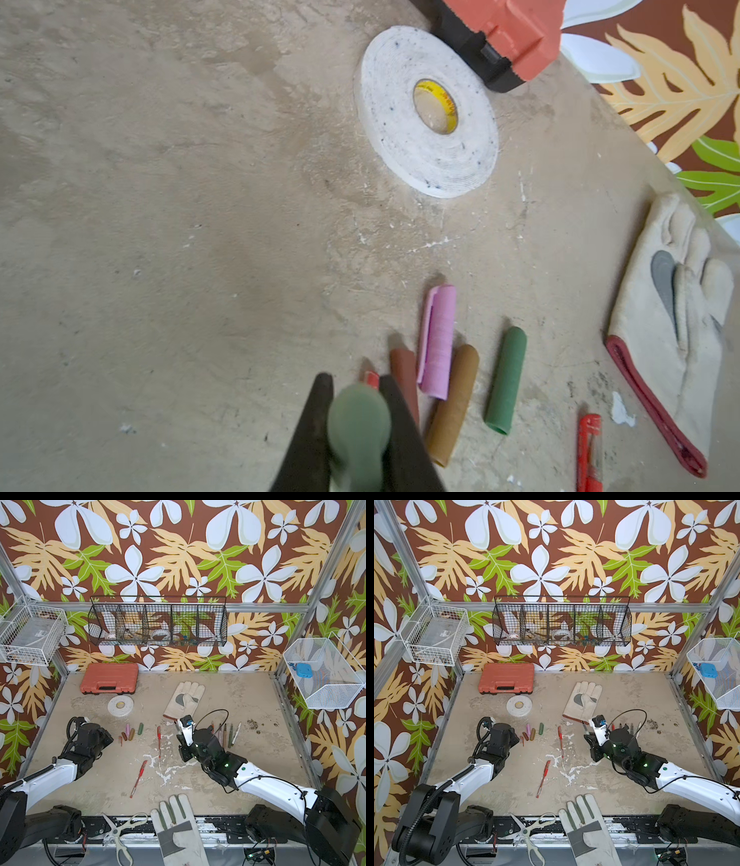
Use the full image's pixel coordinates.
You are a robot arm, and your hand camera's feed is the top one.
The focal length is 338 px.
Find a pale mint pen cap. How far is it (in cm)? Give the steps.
Position in the image: (359, 422)
Endpoints: (328, 445), (387, 445)
Apparent size = 387 - 328 = 59 px
Physical size ≈ 1.1 cm
Depth = focal length × physical size / apparent size = 338 × 1.1 / 59 = 6.3 cm
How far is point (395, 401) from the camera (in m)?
0.081
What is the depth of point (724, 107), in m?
0.398
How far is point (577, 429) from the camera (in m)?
0.226
